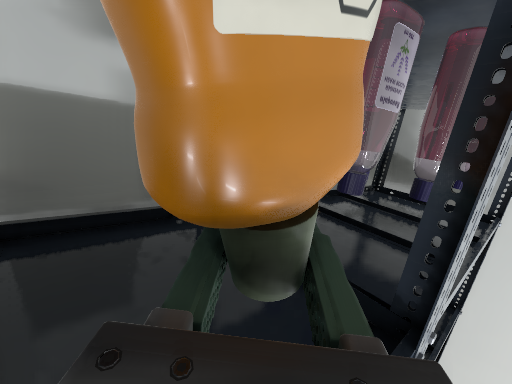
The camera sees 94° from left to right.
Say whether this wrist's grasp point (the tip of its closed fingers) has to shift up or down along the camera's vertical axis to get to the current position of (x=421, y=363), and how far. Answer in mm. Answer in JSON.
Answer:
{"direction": "down", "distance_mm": 25}

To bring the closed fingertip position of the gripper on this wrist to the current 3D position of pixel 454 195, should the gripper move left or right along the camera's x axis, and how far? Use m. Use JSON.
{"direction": "right", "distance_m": 0.188}

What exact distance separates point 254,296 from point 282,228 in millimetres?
40

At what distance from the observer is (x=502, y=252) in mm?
918

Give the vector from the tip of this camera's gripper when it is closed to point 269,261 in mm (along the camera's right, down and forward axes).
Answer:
(-2, 11, -79)

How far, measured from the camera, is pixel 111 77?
0.42m

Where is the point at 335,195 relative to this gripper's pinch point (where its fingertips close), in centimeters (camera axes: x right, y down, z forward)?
(31.1, 0.0, 78.8)

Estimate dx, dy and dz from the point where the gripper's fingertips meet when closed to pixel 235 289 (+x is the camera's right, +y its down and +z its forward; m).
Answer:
(-0.036, 0.120, 0.161)

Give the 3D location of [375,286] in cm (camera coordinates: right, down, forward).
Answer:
(19.2, 15.2, 38.4)

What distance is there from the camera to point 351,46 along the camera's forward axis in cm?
6.7

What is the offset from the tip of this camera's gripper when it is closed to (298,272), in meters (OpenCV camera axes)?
(0.010, 0.019, -0.068)

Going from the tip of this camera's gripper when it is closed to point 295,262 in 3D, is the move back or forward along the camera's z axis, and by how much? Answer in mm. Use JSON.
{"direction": "back", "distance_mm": 74}

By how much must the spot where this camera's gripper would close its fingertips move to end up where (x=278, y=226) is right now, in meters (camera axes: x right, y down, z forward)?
(0.000, -0.002, -0.085)

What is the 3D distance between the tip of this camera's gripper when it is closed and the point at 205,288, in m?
0.09

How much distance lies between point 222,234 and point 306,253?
35 mm

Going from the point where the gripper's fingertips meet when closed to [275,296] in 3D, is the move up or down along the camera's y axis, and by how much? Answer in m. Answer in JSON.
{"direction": "down", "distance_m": 0.030}

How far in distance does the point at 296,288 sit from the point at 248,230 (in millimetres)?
43

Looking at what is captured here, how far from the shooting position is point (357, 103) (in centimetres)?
7.8

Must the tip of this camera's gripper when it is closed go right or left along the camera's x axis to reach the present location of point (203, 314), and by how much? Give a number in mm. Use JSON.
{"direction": "left", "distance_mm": 24}

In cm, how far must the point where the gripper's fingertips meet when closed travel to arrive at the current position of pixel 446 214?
19.8
